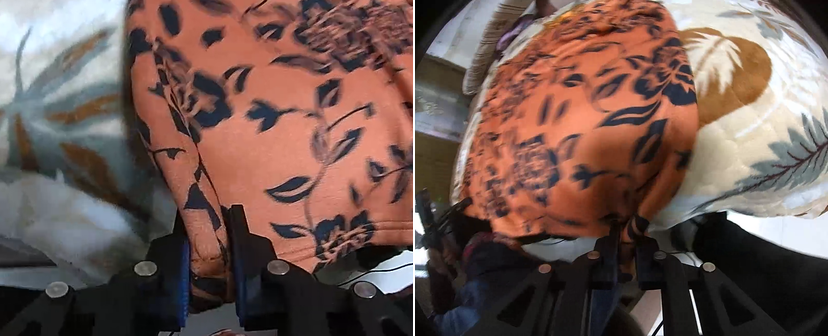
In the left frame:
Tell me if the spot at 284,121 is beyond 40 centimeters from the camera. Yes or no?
No
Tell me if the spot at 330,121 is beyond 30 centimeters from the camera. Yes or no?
No
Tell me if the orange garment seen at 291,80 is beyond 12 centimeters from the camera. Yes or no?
Yes
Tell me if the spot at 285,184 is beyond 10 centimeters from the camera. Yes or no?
Yes
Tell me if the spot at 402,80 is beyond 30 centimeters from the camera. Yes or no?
No
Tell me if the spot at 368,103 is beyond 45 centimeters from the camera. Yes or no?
No
